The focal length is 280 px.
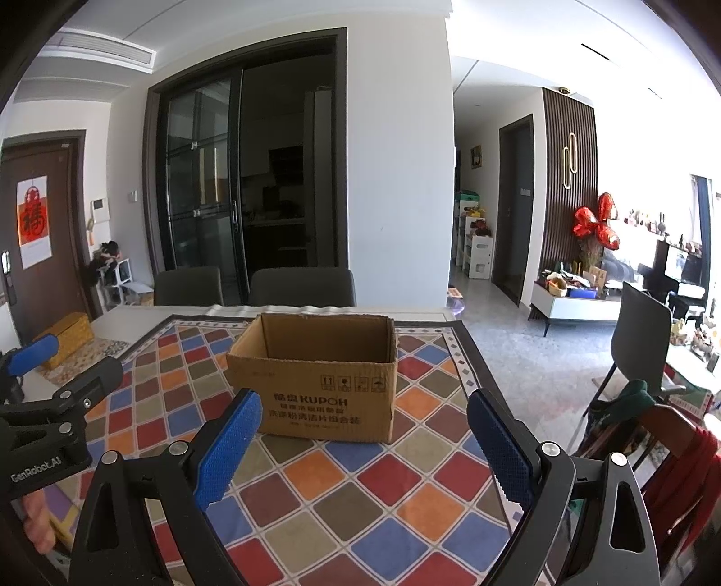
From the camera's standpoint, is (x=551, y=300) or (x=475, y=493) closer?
(x=475, y=493)

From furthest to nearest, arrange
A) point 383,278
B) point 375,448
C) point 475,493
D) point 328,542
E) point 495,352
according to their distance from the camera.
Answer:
point 495,352, point 383,278, point 375,448, point 475,493, point 328,542

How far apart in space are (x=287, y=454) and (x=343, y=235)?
4.268 feet

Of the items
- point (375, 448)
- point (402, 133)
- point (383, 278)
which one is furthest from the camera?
point (383, 278)

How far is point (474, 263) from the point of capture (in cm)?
346.0

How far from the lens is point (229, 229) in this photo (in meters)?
1.63

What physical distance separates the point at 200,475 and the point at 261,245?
366.4 centimetres

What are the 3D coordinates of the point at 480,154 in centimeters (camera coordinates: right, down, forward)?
(170.0, -228.1, 335.7)

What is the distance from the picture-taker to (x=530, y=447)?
69 millimetres

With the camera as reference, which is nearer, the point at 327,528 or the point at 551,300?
the point at 327,528

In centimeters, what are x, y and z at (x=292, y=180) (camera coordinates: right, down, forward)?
(-91.6, -166.2, 318.4)

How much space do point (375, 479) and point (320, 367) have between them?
0.565ft

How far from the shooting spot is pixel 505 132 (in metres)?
2.51

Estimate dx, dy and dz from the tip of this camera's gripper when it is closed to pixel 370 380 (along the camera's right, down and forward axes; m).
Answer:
(0.006, 0.048, 0.200)

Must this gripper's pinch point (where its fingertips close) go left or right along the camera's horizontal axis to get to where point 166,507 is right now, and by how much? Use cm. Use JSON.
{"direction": "left", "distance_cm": 5.1}

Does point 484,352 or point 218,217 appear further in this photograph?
point 484,352

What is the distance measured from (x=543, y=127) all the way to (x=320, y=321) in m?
2.68

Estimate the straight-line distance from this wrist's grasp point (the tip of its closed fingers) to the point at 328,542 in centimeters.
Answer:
25.6

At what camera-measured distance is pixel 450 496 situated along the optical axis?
288 millimetres

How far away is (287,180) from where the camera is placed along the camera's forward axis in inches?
125.64

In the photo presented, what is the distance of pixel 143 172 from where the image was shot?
1350 mm

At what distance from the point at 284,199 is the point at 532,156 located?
2.97 metres

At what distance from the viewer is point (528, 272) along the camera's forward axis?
2.41m

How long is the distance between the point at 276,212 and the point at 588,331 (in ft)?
12.86

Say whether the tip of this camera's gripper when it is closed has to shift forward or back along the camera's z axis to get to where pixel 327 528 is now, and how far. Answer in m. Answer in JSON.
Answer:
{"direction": "forward", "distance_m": 0.123}

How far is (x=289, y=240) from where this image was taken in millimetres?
3325

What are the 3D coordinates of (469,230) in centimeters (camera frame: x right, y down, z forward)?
(145.3, -111.0, 355.7)
